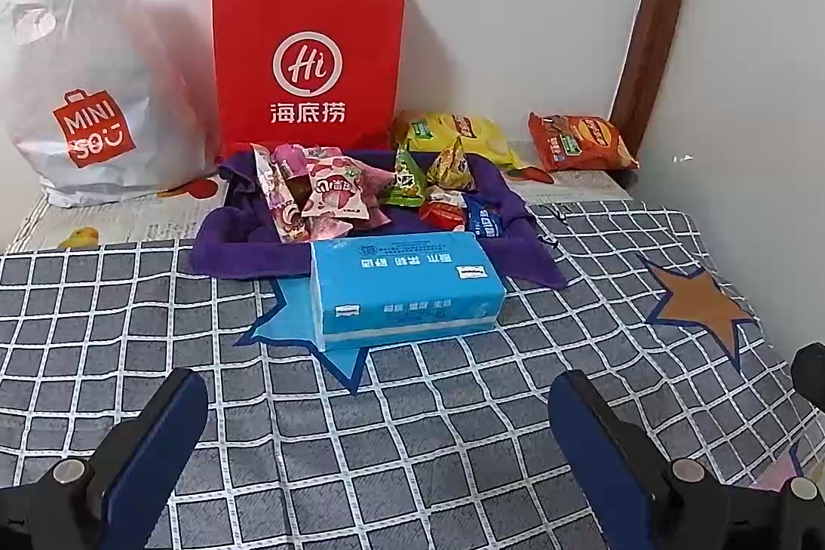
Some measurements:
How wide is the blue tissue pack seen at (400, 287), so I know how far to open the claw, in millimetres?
93 mm.

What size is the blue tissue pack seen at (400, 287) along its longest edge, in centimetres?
15.8 cm.

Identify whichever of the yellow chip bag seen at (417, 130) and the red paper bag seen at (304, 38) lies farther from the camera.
The yellow chip bag.

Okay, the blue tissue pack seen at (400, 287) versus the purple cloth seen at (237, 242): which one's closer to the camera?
The blue tissue pack.

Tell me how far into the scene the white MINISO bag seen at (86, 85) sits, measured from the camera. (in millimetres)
426 mm.

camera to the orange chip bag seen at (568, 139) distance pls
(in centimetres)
70.1 cm.

